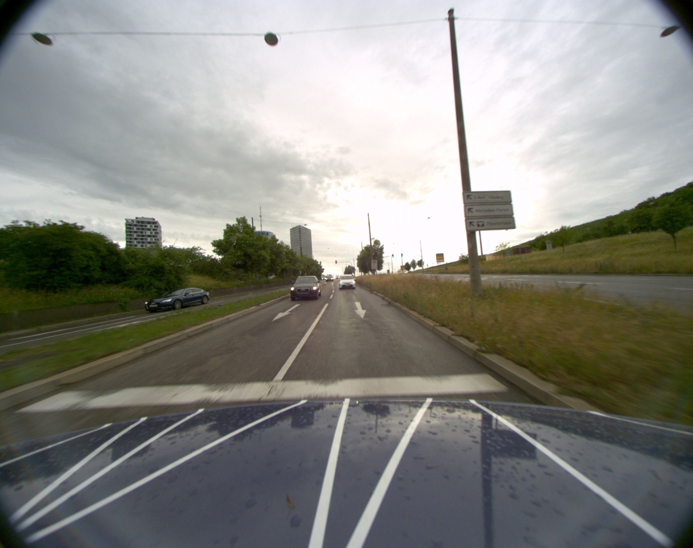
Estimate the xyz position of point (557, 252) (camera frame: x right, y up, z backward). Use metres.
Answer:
(36.60, 4.13, -42.42)

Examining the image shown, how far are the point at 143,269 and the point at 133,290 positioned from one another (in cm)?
181

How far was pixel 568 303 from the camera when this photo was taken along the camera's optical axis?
21.2 ft

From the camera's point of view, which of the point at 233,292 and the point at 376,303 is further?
the point at 233,292

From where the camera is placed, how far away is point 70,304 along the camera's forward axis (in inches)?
513

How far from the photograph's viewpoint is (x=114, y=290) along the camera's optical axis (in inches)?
653

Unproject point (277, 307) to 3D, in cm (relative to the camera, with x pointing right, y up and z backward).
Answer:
(-387, -170, -1338)

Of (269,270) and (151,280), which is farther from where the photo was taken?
(269,270)

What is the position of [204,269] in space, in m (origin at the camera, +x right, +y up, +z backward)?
(-17.85, 0.96, -30.26)

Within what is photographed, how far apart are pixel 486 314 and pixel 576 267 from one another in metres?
25.6

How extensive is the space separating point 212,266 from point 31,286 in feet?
60.9

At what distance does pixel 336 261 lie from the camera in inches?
3043

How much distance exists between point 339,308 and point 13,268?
56.0 feet

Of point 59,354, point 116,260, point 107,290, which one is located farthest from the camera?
point 116,260

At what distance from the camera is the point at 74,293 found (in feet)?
45.1

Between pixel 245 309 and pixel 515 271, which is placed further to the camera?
pixel 515 271

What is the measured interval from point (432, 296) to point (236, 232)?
34.5 meters

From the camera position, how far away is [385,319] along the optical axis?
877 cm

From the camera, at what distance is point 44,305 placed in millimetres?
12077

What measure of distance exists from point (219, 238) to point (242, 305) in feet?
88.3

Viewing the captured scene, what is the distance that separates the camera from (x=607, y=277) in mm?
17751

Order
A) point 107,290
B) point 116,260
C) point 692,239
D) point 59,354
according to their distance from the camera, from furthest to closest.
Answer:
point 692,239
point 116,260
point 107,290
point 59,354

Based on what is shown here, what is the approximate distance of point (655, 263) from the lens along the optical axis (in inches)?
684
